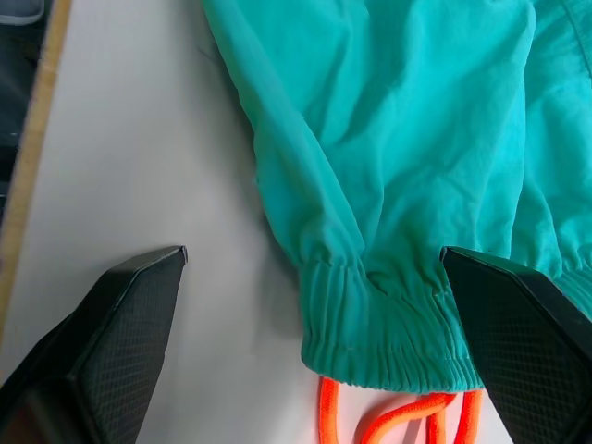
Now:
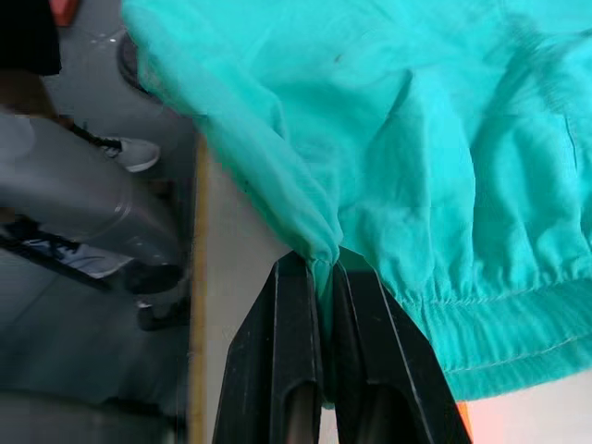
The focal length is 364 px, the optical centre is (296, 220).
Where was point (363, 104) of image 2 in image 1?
out of view
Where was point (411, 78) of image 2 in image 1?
out of view
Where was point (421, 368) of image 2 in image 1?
on the gripper
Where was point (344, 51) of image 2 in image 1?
out of view
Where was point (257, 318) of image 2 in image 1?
on the gripper
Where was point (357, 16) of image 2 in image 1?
out of view
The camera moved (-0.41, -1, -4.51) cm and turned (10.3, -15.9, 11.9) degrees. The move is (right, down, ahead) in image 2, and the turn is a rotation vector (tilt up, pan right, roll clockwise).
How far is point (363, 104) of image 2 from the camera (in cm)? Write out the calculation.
In image 1: out of view, so can't triangulate
Depth by eye: about 13.1 cm
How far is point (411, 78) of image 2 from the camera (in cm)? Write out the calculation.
In image 1: out of view, so can't triangulate
Depth by eye: about 14.0 cm
